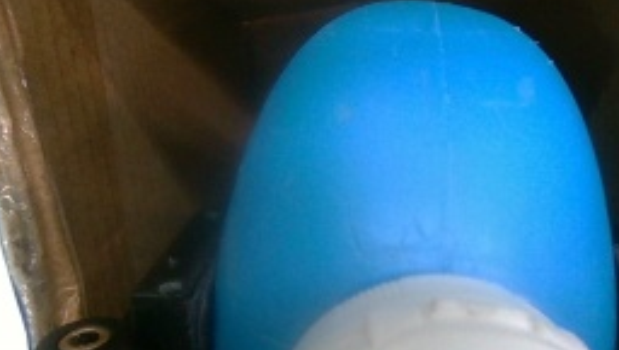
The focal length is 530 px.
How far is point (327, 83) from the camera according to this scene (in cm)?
7.4

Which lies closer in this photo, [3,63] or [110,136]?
[3,63]

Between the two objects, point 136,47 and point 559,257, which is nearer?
point 559,257

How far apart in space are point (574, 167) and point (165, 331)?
60 millimetres

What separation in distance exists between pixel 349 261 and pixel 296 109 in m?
0.023

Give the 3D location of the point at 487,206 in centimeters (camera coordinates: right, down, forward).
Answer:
(2.3, 0.4, 6.6)

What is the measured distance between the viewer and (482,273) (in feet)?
0.211

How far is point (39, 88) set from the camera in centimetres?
7.5

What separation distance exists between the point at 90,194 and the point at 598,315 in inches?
3.07

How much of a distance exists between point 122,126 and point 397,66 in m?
0.053

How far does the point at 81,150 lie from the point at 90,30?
0.84 inches

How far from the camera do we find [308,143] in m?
0.071

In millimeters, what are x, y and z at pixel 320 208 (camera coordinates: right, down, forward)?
(2, 4, 68)

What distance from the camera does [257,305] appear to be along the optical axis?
0.070 meters

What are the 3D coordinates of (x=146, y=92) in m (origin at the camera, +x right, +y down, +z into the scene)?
(-0.033, -0.017, 0.110)

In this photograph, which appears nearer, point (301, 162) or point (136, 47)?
point (301, 162)

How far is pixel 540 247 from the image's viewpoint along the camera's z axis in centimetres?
6.7

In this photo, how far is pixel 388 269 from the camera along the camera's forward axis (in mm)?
64

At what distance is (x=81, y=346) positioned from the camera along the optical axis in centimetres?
6.7

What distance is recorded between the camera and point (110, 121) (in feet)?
0.308
